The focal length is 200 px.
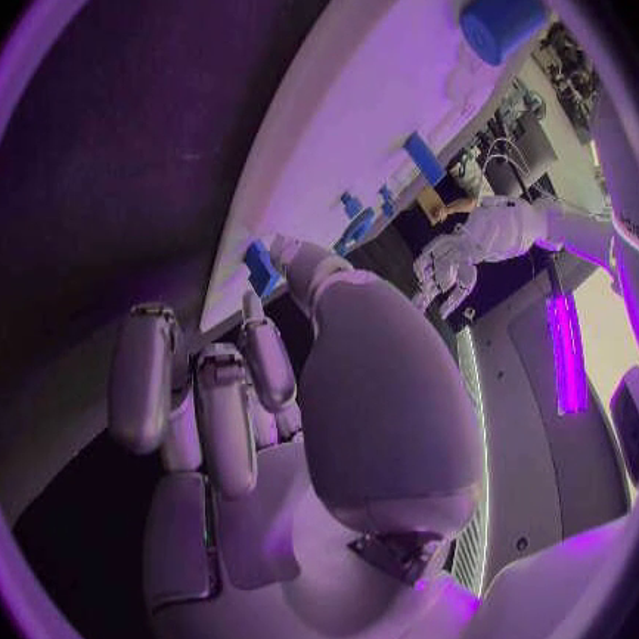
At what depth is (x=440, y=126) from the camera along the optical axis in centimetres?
17.6

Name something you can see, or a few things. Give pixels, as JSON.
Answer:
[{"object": "small blue peg", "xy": [264, 270]}]

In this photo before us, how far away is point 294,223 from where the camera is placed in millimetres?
130

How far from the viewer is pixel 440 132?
18.2 centimetres

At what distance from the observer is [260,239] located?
0.123m

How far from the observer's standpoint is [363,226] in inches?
11.10
